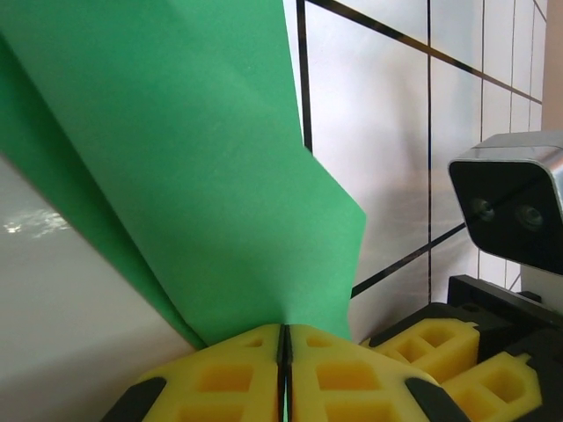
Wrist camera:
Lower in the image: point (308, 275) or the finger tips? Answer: the finger tips
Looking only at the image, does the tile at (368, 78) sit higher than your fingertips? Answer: yes
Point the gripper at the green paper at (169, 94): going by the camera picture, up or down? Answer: up
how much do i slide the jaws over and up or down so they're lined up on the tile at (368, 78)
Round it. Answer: 3 centimeters right, 6 centimeters up
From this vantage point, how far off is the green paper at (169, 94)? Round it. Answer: 7 centimeters
